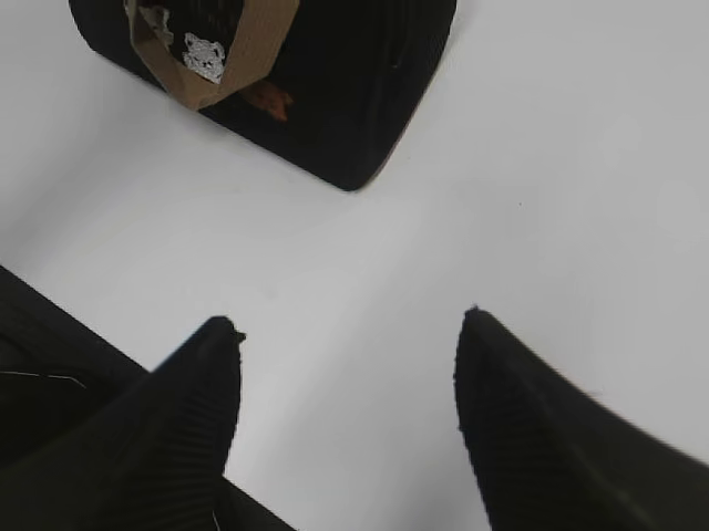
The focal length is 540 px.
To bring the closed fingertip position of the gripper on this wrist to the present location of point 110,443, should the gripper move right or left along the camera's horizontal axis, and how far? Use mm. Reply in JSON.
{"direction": "left", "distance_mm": 31}

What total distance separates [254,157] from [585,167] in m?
0.272

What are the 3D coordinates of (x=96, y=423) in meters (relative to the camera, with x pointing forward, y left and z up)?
(0.077, 0.036, -0.025)

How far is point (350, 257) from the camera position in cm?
40.7

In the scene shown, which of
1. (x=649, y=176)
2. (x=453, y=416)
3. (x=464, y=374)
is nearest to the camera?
(x=464, y=374)

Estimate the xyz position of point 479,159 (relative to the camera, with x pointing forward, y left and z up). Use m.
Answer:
(0.447, -0.100, 0.070)

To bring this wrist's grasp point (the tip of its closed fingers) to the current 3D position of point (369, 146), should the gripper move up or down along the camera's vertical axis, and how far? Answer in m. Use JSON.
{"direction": "up", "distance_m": 0.090}

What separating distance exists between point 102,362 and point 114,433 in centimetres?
32.7

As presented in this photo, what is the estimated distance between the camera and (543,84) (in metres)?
0.480

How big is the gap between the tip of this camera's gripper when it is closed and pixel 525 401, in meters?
0.046

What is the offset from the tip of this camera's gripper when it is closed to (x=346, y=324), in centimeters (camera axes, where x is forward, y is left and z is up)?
(26.7, 0.7, -3.1)

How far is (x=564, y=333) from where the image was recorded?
401mm

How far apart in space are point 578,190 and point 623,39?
17.2 centimetres

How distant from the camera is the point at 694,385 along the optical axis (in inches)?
15.57

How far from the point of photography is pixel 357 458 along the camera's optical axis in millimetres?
358

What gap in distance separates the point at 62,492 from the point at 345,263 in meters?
0.345

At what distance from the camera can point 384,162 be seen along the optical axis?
43.1cm

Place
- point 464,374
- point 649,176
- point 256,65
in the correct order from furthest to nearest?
point 649,176 → point 256,65 → point 464,374

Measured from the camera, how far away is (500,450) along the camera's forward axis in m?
0.096

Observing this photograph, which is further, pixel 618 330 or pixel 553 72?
pixel 553 72

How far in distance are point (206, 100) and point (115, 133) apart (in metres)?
0.122

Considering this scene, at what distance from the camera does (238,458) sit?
13.84 inches

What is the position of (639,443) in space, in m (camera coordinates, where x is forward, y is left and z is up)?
(0.073, -0.038, -0.026)

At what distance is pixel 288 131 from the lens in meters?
0.364

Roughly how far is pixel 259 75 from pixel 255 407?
212 millimetres

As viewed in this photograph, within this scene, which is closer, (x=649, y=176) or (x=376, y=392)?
(x=376, y=392)
